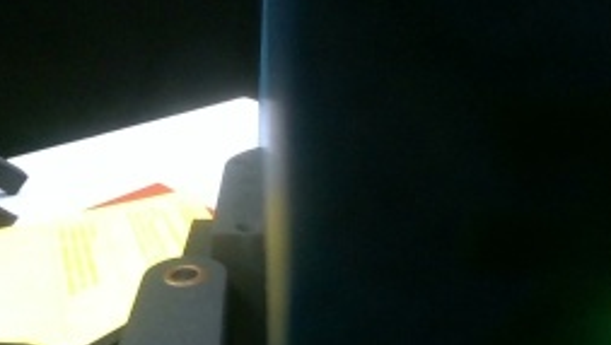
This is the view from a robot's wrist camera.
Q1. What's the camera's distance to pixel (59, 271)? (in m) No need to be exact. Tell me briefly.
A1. Roughly 0.3 m from the viewpoint.

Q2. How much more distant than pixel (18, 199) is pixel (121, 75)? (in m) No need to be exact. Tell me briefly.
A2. About 0.9 m.

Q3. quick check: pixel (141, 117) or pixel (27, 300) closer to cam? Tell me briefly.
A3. Pixel (27, 300) is closest.

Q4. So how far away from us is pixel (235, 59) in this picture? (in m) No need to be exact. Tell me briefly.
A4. Approximately 1.6 m.

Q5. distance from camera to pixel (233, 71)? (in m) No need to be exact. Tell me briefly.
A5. That's 1.6 m.

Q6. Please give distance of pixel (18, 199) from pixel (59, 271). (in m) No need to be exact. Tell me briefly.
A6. Roughly 0.2 m in a straight line.

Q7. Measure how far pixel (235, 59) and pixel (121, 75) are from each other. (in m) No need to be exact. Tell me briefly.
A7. About 0.4 m, straight-line.

